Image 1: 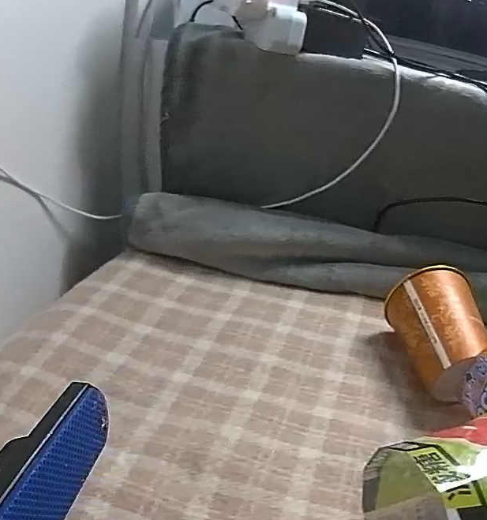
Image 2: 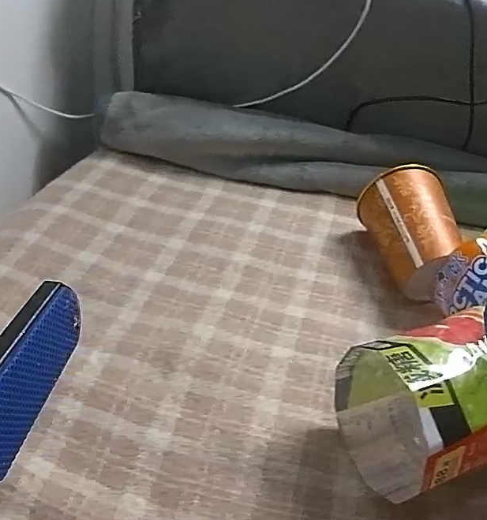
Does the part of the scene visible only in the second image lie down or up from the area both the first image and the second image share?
Down.
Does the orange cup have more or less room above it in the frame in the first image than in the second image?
More.
